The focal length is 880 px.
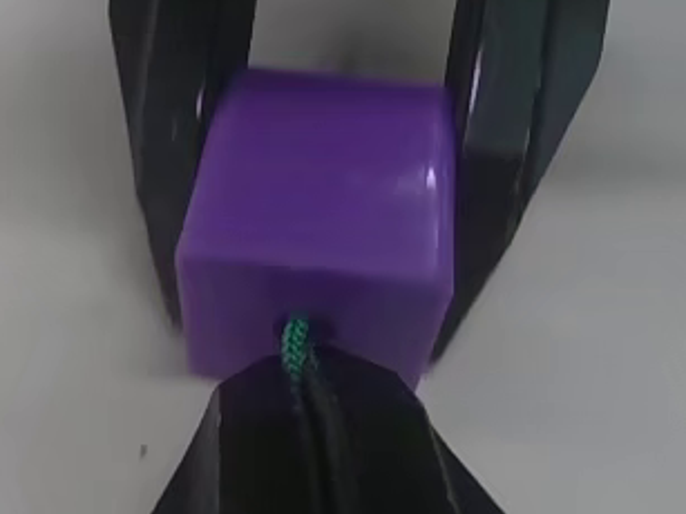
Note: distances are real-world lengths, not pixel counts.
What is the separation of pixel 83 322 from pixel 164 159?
0.99 inches

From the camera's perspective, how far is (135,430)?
0.10 meters

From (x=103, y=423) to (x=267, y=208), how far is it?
34mm

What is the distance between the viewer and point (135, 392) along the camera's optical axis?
107mm

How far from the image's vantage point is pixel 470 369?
115 millimetres

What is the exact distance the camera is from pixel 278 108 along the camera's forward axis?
105 millimetres

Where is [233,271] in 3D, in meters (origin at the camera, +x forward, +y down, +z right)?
(0.093, 0.002, -0.012)

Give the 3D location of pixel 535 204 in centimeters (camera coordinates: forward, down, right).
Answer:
(12.7, -0.7, 2.6)

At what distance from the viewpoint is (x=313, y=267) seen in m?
0.09

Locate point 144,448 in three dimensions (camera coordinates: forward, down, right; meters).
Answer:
(0.103, 0.023, -0.024)

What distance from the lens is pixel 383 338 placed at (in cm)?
9.9

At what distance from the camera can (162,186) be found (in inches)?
4.11

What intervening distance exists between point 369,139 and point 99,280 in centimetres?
4.1

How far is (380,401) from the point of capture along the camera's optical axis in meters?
0.08

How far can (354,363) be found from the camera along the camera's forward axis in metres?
0.09
